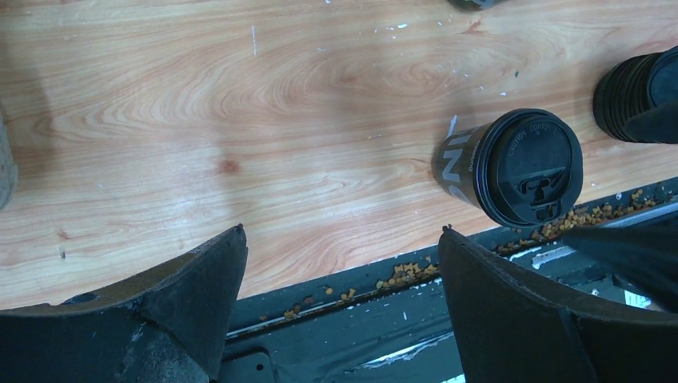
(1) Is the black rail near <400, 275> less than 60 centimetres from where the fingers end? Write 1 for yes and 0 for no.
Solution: 1
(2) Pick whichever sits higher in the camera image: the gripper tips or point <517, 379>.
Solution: the gripper tips
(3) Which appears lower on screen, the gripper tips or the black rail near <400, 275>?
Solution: the black rail near <400, 275>
